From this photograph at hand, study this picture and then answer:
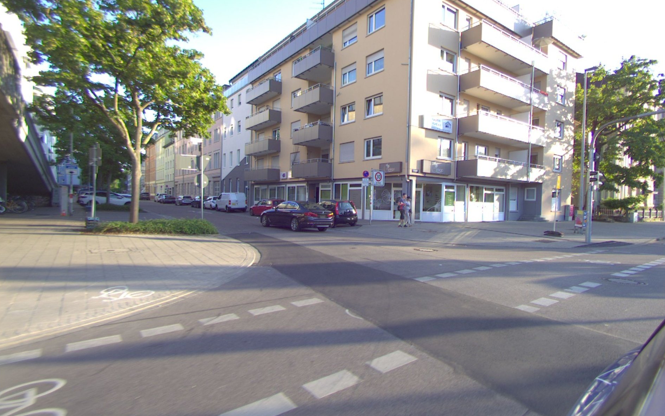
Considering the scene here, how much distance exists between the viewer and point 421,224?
20.0 metres

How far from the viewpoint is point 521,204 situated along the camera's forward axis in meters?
28.5

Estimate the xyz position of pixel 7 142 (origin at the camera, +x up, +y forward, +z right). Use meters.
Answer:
(3.12, 16.86, -16.02)

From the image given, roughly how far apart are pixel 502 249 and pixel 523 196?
19.3 meters

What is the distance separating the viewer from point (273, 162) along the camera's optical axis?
35646 millimetres

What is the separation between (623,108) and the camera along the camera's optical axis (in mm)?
30650

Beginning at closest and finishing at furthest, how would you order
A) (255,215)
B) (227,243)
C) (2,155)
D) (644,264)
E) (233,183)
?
1. (644,264)
2. (227,243)
3. (2,155)
4. (255,215)
5. (233,183)

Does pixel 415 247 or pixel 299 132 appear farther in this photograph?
pixel 299 132

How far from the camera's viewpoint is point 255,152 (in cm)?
3749

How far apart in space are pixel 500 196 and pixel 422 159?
9653 mm

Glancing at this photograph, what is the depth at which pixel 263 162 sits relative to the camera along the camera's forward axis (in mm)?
37232

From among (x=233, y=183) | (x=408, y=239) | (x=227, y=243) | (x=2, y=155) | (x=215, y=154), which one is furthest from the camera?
(x=215, y=154)

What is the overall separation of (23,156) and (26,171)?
191 inches

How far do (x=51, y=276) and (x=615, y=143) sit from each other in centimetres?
4062

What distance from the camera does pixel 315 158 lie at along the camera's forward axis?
100ft

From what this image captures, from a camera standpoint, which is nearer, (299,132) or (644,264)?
(644,264)

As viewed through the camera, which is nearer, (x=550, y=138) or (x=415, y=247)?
(x=415, y=247)

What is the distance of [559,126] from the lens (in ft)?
95.5

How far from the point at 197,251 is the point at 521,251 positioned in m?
9.93

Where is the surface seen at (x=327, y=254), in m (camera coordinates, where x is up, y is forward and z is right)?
(-1.27, 9.89, -0.15)

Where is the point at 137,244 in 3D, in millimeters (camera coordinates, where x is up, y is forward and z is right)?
(-1062, 10421, -5880)

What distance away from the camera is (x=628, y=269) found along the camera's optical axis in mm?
8269

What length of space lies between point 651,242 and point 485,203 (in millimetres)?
10826
